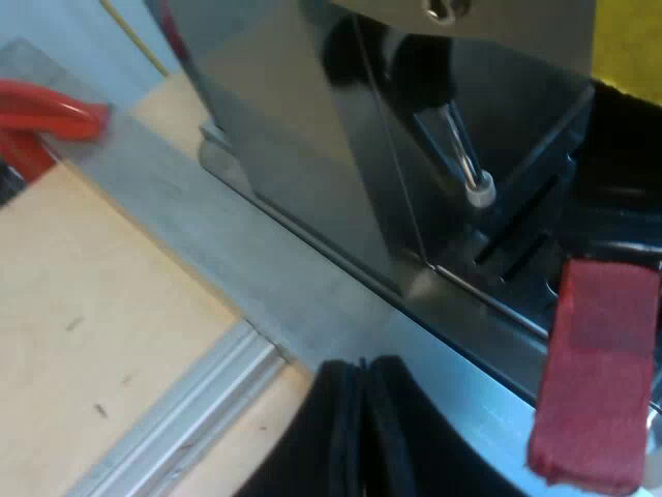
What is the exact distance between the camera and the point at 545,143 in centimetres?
33.4

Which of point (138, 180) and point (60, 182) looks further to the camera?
point (60, 182)

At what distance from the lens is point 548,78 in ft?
0.989

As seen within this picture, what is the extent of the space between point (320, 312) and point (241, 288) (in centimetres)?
4.9

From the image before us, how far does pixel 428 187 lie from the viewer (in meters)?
0.279

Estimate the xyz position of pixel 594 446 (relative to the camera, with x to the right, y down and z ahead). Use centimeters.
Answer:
(5.7, 4.1, 14.2)

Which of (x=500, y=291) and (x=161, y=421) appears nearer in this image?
(x=500, y=291)

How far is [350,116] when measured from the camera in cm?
22.5

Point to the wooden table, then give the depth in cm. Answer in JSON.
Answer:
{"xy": [83, 311], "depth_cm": 42.2}

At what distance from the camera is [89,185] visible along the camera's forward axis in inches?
18.20

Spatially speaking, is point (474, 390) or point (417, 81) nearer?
point (417, 81)

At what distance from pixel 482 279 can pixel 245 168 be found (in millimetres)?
145

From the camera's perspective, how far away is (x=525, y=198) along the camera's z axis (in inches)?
12.62

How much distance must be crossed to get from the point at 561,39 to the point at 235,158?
281mm

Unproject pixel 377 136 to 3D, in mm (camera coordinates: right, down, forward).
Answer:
(14, -49, 238)

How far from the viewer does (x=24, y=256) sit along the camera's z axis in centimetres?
46.2

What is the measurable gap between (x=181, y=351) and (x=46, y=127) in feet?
0.617

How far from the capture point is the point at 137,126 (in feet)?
1.438
